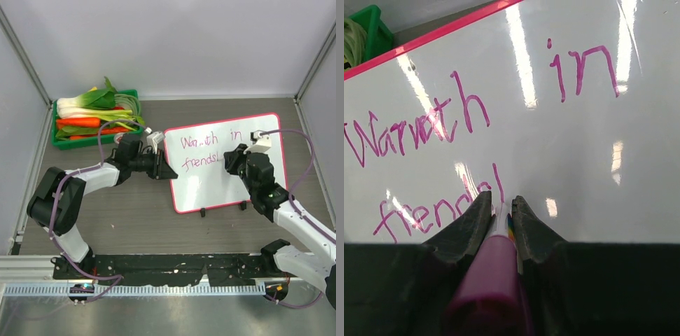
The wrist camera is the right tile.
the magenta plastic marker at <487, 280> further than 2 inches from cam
yes
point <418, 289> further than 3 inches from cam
no
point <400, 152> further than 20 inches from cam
no
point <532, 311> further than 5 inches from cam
no
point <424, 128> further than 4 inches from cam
yes
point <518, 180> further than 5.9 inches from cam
yes
